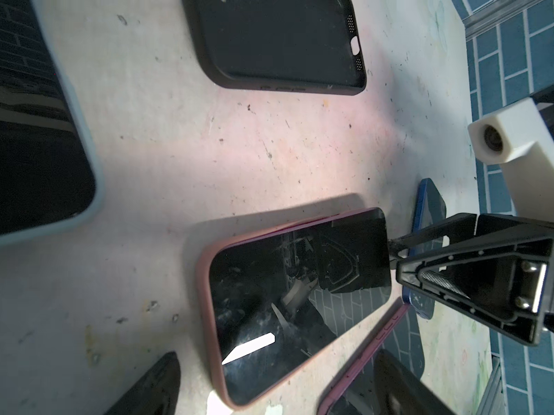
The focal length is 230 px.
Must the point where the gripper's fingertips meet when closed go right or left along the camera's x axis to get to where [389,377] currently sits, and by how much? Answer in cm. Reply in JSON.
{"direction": "right", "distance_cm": 3.9}

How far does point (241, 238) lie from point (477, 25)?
77.5 cm

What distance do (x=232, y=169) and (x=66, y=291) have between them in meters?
0.079

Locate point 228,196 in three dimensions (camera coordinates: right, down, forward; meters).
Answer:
(-0.025, -0.004, 0.118)

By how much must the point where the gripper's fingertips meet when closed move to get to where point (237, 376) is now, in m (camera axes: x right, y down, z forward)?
(-0.016, 0.013, 0.010)

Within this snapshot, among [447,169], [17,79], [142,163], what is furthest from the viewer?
[447,169]

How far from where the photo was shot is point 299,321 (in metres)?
0.126

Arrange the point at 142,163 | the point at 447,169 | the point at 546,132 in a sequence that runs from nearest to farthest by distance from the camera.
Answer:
the point at 142,163 < the point at 546,132 < the point at 447,169

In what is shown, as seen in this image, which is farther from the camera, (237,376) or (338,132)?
(338,132)

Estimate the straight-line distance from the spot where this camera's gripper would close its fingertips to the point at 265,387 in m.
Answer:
0.031

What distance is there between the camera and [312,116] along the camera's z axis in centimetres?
16.9

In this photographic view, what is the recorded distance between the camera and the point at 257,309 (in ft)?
0.360

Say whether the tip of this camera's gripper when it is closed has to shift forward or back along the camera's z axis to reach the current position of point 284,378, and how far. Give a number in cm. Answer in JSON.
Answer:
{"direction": "forward", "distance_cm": 2.6}

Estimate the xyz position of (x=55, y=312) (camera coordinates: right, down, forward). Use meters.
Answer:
(-0.073, 0.032, 0.073)

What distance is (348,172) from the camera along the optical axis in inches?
7.50

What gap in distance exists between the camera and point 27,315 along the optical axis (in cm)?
6.9

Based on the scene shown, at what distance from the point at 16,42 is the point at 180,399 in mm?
127

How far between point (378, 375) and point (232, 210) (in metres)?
0.091

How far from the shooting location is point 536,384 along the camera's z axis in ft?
1.606

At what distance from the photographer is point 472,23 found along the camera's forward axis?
1.884 ft

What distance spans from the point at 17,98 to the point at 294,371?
0.493ft

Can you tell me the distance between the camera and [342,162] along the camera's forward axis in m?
0.187

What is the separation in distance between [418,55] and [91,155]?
39.0cm

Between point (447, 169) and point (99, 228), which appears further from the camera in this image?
point (447, 169)

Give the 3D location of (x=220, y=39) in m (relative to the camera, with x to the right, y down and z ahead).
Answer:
(-0.028, -0.078, 0.122)

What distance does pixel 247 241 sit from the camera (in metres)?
0.111
